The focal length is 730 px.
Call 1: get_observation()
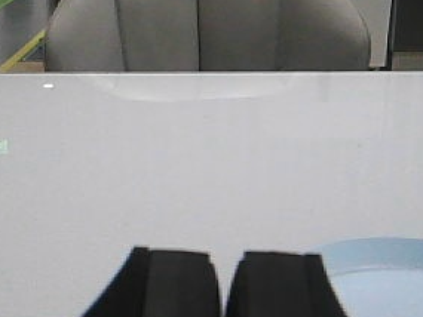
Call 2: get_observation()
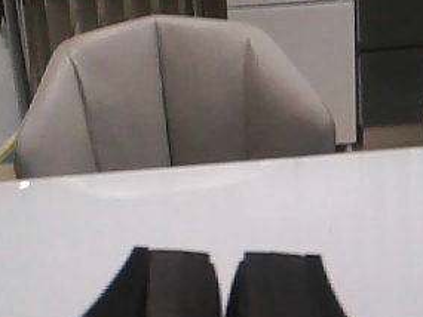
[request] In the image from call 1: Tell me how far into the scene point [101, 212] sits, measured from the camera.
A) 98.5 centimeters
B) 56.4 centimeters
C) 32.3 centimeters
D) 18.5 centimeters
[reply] B
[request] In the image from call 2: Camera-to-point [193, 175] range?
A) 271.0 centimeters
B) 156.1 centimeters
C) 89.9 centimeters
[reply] C
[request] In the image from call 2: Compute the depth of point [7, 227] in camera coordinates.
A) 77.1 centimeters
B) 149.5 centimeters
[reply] A
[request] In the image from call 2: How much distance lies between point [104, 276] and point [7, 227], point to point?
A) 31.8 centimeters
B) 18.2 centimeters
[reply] B
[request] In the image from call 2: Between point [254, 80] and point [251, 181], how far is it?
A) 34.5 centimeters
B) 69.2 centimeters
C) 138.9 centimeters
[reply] A
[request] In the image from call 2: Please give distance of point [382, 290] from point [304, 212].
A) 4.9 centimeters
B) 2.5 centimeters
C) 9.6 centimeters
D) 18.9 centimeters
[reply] D
